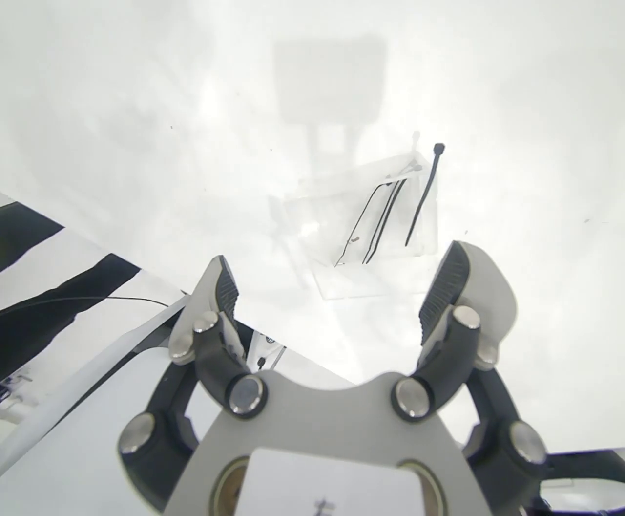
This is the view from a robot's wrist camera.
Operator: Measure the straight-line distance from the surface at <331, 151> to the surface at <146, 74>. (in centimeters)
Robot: around 13.6 centimeters
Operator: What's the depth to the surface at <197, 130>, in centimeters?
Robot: around 16.4 centimeters
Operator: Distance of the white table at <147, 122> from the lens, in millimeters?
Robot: around 167 millimeters
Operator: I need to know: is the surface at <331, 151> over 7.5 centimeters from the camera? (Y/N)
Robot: Y
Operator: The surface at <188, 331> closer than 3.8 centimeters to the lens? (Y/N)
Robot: N
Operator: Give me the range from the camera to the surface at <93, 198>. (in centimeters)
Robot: around 21.6 centimeters
